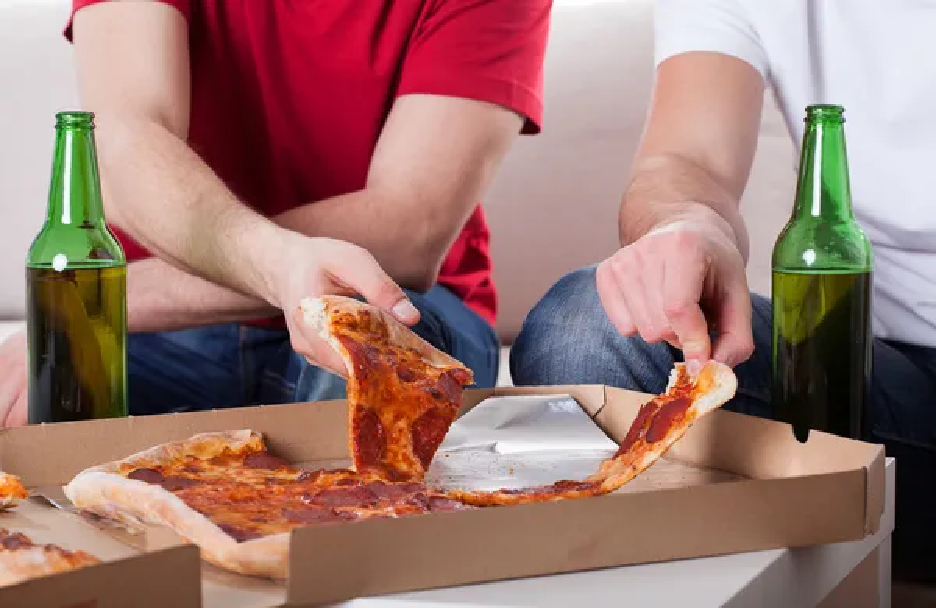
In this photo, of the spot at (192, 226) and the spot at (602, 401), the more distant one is the spot at (192, 226).
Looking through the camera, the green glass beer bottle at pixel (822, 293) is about 1.26 m away.
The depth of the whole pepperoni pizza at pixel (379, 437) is 1.20 m.
